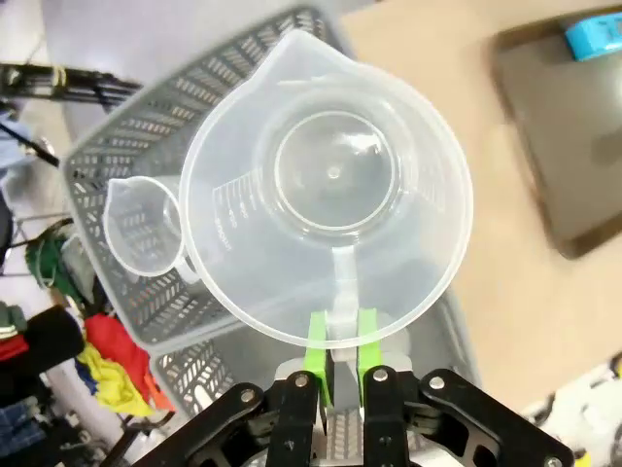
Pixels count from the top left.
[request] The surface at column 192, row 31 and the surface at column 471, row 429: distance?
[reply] 159.7 centimeters
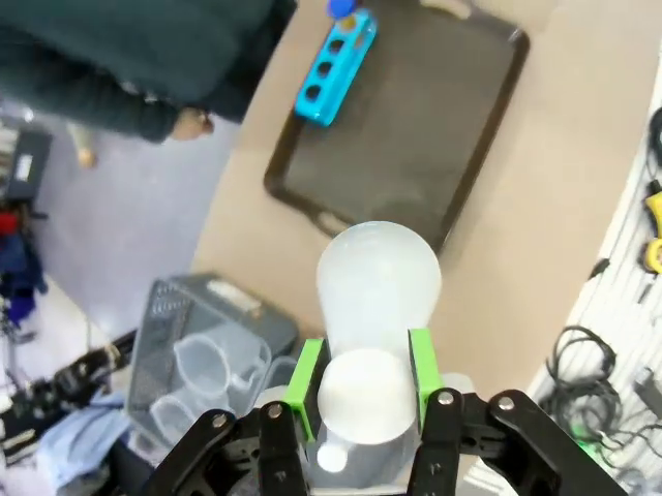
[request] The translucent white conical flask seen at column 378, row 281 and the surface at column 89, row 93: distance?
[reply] 57.0 centimeters
